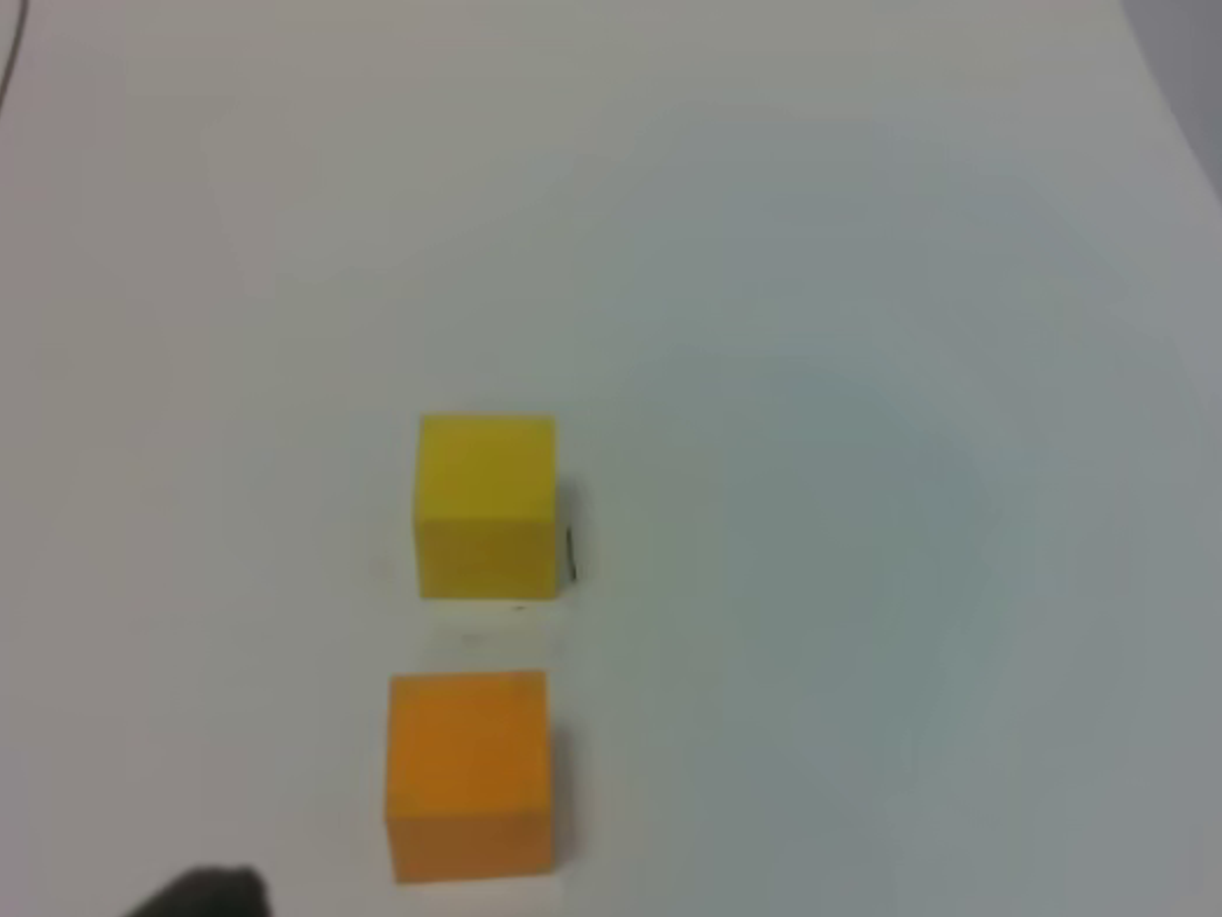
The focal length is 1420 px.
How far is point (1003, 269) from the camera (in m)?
0.56
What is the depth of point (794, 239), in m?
0.56
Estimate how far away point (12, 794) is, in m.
0.38
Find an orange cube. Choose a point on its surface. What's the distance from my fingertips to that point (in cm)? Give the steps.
Where the fingertips would meet: at (757, 915), depth ≈ 12.0 cm
Orange cube: at (467, 736), depth ≈ 35.8 cm
Ahead = object depth - fingertip depth = 35.8 - 12.0 = 23.8 cm
Right of the fingertips ≈ -6.8 cm
Down from the fingertips ≈ 1.4 cm
Total distance = √(ahead² + right² + down²) = √(23.8² + (-6.8)² + 1.4²) = 24.8 cm
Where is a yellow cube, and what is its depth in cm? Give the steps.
Position in the image: (486, 467)
Edges: (485, 416), (485, 598)
Size in pixels = 598 - 416 = 182 px
Real size ≈ 5.5 cm
Distance from the camera = focal length · real size / size in pixels = 1420 · 5.5 / 182 = 42.9 cm
